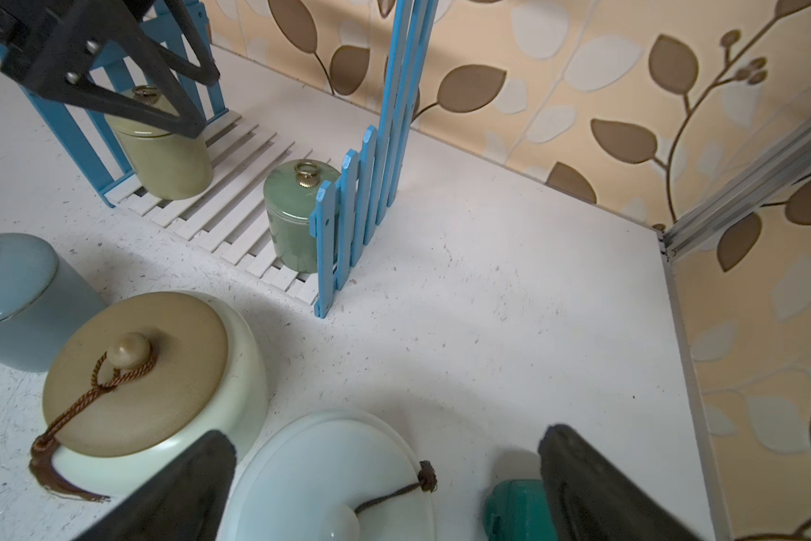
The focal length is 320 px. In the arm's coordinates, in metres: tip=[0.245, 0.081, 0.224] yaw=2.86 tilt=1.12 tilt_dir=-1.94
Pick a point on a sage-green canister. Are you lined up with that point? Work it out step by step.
Sage-green canister: pixel (294, 182)
Spot straight below the gripper: (352, 485)
Gap right in the image: about -0.070 m
Gap up in the image: about 0.224 m
Image right, in the arm's axes = (cos(yaw), sin(yaw)) = (cos(2.86), sin(2.86)) = (-0.961, 0.278)
Image up, in the arm's axes = (-sin(yaw), cos(yaw)) = (-0.278, -0.961)
Move = gap right * image right + gap up * image up = -0.070 * (-0.961, 0.278) + 0.224 * (-0.278, -0.961) = (0.005, -0.235) m
Goal = tip + move = (0.245, 0.081) + (0.005, -0.235) = (0.250, -0.154) m
Length of the move = sqrt(0.005^2 + (-0.235)^2) = 0.235 m
Lined up (within 0.02 m)? 0.235 >= 0.02, so no
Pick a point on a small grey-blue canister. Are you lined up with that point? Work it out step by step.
Small grey-blue canister: pixel (7, 300)
Spot straight below the gripper: (352, 485)
Gap right in the image: about -0.247 m
Gap up in the image: about 0.099 m
Image right, in the arm's axes = (cos(yaw), sin(yaw)) = (cos(2.86), sin(2.86)) = (-0.961, 0.278)
Image up, in the arm's axes = (-sin(yaw), cos(yaw)) = (-0.278, -0.961)
Move = gap right * image right + gap up * image up = -0.247 * (-0.961, 0.278) + 0.099 * (-0.278, -0.961) = (0.210, -0.164) m
Goal = tip + move = (0.245, 0.081) + (0.210, -0.164) = (0.455, -0.083) m
Length of the move = sqrt(0.210^2 + (-0.164)^2) = 0.266 m
Lined up (within 0.02 m)? 0.266 >= 0.02, so no
